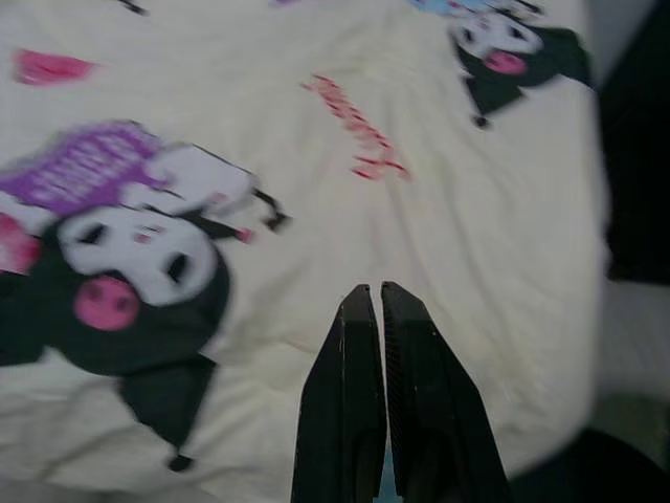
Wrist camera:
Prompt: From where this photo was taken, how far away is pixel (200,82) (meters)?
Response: 0.409 m.

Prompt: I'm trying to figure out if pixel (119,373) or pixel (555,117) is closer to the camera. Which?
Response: Pixel (119,373).

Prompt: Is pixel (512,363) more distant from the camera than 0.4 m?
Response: No.

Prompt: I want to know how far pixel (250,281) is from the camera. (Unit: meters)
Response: 0.309 m.

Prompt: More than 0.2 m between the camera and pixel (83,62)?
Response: Yes.

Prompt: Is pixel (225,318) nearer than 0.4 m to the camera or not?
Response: Yes.

